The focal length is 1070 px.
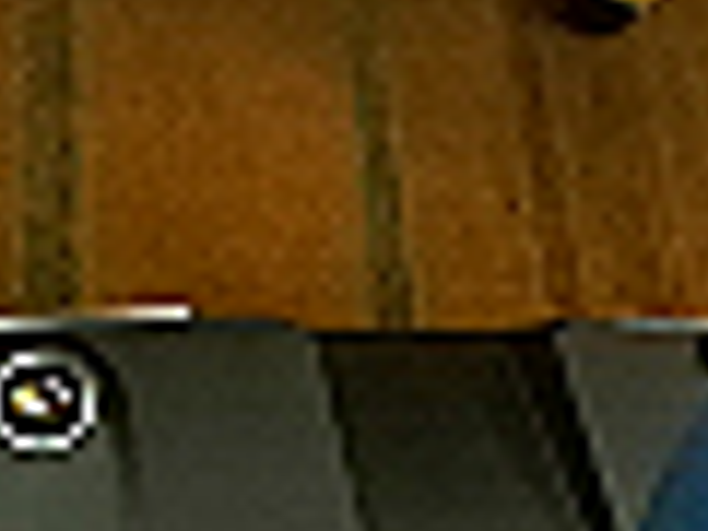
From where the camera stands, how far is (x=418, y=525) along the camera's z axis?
0.605 m

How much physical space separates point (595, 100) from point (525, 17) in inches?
5.10

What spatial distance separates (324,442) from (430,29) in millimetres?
733

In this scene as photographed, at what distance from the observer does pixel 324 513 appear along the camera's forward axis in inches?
22.37

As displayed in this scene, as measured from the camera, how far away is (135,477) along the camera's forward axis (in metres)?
0.552

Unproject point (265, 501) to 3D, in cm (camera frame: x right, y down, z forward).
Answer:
(-4.6, 12.4, 56.0)

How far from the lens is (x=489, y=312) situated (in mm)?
1098

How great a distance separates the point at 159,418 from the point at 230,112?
1.719ft

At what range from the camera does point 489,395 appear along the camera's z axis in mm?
694

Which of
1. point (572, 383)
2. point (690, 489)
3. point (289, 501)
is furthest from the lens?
point (572, 383)

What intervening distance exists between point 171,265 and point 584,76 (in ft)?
1.997

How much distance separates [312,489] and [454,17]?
79.1cm

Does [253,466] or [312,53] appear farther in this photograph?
[312,53]

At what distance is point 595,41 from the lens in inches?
52.91

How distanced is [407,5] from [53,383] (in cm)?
76.7

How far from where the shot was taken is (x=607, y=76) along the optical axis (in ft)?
4.370

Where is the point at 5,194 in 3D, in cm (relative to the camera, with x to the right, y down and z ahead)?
(-28.1, -5.5, 91.1)

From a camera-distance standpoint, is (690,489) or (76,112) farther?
(76,112)

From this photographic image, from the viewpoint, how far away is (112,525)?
535 mm

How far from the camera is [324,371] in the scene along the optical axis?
0.664 meters

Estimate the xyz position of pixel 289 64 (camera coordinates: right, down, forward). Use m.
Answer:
(-0.062, -0.198, 1.103)

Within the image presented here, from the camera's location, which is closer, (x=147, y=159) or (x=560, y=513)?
(x=560, y=513)

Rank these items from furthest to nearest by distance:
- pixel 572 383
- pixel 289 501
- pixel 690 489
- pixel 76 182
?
pixel 76 182 → pixel 572 383 → pixel 289 501 → pixel 690 489
